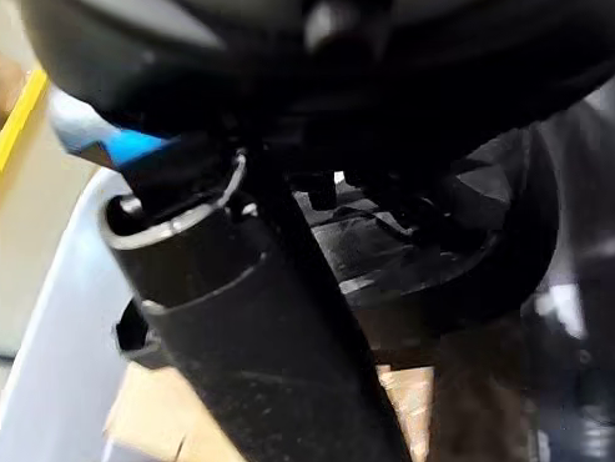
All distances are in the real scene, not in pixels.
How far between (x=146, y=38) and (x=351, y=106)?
1.11 inches

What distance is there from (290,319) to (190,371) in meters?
0.018

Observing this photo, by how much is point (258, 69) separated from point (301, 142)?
0.65 inches

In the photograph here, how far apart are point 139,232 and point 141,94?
0.75 inches

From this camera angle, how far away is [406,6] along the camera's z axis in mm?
46

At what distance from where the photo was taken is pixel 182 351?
5.6 centimetres

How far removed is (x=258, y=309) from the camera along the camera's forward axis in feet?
0.179

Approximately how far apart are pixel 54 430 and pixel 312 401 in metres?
0.290

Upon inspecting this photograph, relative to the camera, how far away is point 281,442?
0.061 m

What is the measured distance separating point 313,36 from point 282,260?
0.028 m

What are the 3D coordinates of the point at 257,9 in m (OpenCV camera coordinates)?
(-0.006, -0.025, 0.045)

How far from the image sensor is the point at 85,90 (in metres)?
0.057

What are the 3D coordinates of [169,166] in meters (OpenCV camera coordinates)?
(-0.020, -0.009, 0.056)

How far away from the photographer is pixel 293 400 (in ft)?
0.194

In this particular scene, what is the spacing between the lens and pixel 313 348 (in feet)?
0.189

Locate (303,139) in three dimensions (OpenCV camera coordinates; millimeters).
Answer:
(-1, -15, 64)

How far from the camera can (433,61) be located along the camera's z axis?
0.051 meters

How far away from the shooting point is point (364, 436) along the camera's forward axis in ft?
0.210
